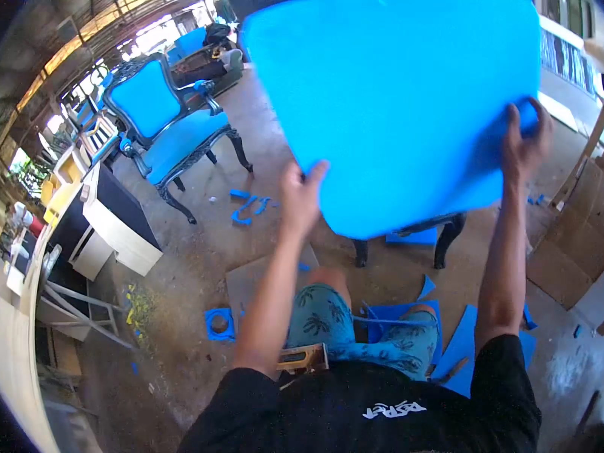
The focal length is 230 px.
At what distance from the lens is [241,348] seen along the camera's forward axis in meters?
0.33

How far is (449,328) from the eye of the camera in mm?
715

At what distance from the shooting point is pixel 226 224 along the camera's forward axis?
138.6 centimetres

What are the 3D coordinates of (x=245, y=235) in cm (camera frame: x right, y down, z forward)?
(-32.3, 5.3, 129.3)

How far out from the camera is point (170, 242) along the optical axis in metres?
1.44

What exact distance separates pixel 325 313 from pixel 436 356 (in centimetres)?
48.2

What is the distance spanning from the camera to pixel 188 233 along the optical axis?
4.690ft

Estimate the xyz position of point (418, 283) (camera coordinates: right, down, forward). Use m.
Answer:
(0.473, 0.234, 0.843)

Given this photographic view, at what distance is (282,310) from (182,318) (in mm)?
1015

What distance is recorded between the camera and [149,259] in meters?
1.29

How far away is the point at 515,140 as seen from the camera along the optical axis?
21.0cm

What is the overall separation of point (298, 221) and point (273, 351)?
210 mm

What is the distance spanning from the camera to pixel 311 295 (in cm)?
60.6

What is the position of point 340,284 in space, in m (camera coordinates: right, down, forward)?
(0.113, 0.176, 0.677)

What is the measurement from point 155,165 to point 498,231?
1447 millimetres

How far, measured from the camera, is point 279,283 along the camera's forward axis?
35.4 cm
